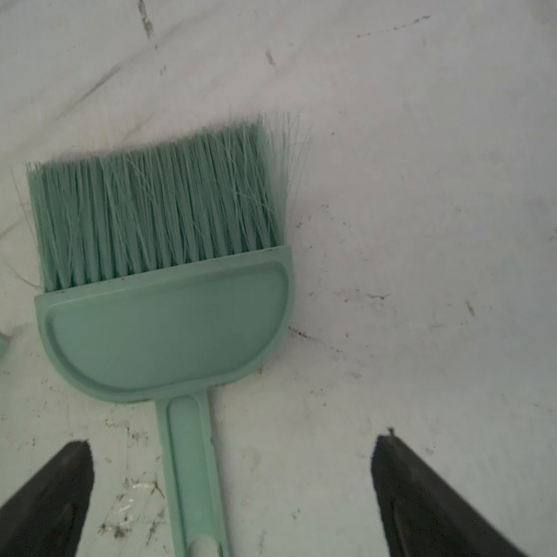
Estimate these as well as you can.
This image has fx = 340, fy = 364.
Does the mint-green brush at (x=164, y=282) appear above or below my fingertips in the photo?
The mint-green brush at (x=164, y=282) appears above the fingertips in the photo.
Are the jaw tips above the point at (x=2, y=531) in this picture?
Yes.
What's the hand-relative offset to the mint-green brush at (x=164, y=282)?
Move the gripper 29 mm to the left, 6 mm up and 80 mm forward.
